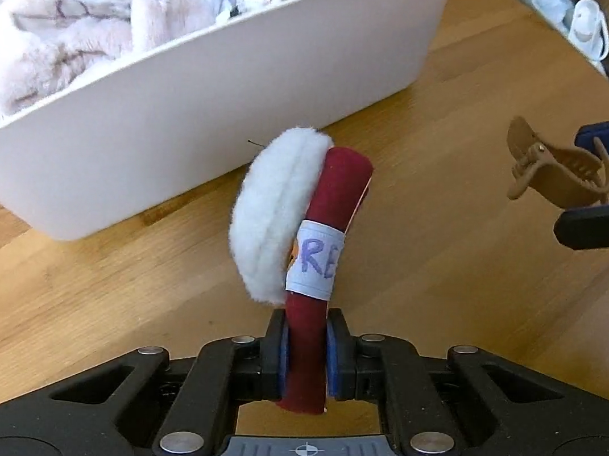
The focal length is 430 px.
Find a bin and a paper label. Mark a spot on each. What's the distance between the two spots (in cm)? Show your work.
Bin: pixel (104, 149), depth ≈ 16.8 cm
Paper label: pixel (319, 244), depth ≈ 12.6 cm
Difference in the image plane ≈ 10.2 cm
Depth difference = 16.8 - 12.6 = 4.2 cm
Total distance = √(difference in the image plane² + depth difference²) = √(10.2² + 4.2²) = 11.0 cm
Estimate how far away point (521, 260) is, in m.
0.236
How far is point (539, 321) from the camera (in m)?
0.221
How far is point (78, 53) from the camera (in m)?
0.186
